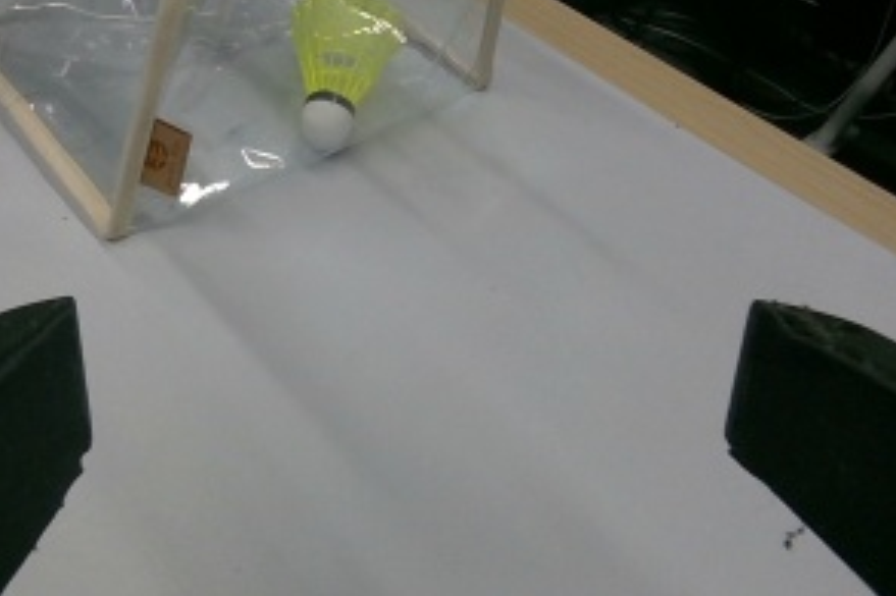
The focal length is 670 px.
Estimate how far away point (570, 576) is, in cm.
22.7
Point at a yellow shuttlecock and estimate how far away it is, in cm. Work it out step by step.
Location: (350, 38)
Edges: (300, 70), (385, 61)
Apparent span = sqrt((385 - 300)**2 + (70 - 61)**2) = 85 px
Real span ~ 4.8 cm
Depth = focal length * real span / apparent span = 670 * 4.8 / 85 = 37.8 cm
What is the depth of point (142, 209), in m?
0.32
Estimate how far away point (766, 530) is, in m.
0.24
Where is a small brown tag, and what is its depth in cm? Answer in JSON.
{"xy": [169, 139], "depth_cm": 28.3}
